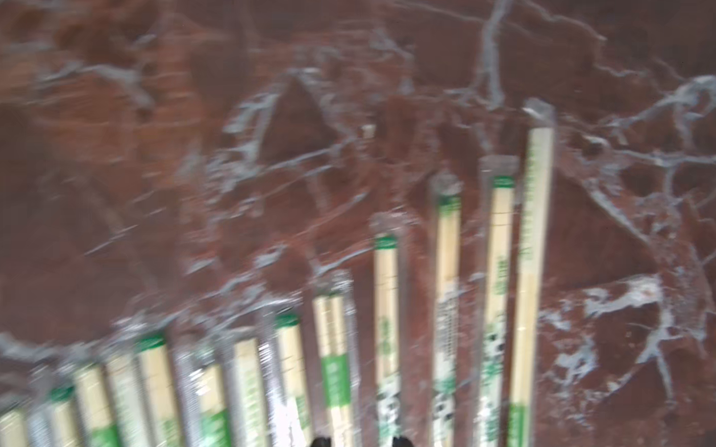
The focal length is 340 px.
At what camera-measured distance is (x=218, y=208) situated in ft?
0.593

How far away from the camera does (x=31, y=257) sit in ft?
0.565

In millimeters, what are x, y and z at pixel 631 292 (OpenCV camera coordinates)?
(165, 39, 204)

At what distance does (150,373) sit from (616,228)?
27.1 centimetres

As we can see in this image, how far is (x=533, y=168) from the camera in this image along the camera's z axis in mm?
194

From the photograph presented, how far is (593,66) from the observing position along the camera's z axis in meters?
0.200

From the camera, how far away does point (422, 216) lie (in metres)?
0.191

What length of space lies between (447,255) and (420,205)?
0.098ft

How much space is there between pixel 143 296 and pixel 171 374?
4.1cm

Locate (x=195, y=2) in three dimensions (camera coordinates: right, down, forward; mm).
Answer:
(-80, -100, 179)

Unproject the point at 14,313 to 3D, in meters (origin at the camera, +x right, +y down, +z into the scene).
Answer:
(-0.174, 0.043, 0.171)

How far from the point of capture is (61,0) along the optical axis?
0.568 ft

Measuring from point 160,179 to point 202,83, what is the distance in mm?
50

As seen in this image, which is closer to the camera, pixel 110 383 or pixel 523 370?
pixel 110 383

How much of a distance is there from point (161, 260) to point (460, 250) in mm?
160

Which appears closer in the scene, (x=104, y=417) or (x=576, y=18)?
(x=104, y=417)

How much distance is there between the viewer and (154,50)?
17.7 cm

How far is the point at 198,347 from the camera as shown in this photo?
0.178 metres

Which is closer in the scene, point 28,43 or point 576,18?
point 28,43

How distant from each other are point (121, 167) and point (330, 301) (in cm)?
12.3

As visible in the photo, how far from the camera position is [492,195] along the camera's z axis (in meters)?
0.193
